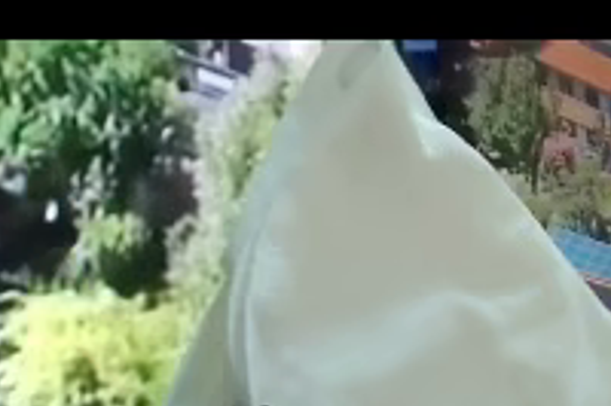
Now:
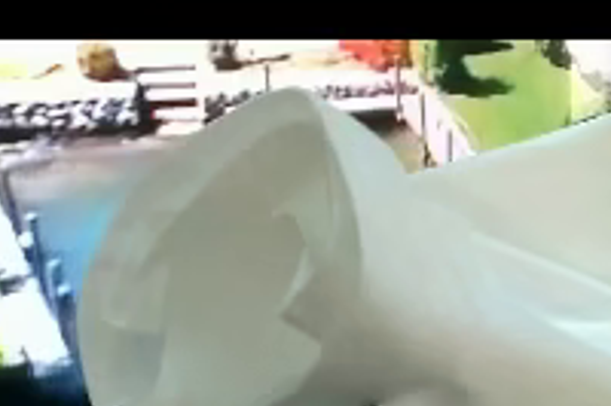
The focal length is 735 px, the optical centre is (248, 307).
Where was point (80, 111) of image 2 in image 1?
out of view
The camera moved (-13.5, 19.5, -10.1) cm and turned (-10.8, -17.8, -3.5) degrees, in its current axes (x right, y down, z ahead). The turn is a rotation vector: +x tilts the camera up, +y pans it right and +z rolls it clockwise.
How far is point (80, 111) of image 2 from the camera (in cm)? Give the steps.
In image 1: out of view, so can't triangulate
Estimated depth ≈ 22.3 cm
